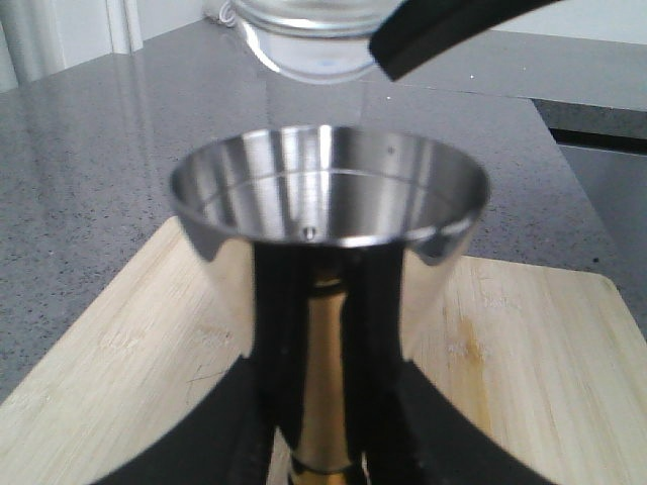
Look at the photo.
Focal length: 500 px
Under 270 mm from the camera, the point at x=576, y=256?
no
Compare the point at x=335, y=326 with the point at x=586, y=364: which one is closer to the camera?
When the point at x=335, y=326 and the point at x=586, y=364 are compared by distance to the camera, the closer is the point at x=335, y=326.
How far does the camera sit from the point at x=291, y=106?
The estimated depth of the point at x=291, y=106 from the camera is 614 mm.
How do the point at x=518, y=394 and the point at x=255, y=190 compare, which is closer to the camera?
Comparing the point at x=518, y=394 with the point at x=255, y=190, the nearer to the camera is the point at x=255, y=190.
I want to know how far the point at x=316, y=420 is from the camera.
The camera sees the point at x=316, y=420 at a depth of 82 mm.
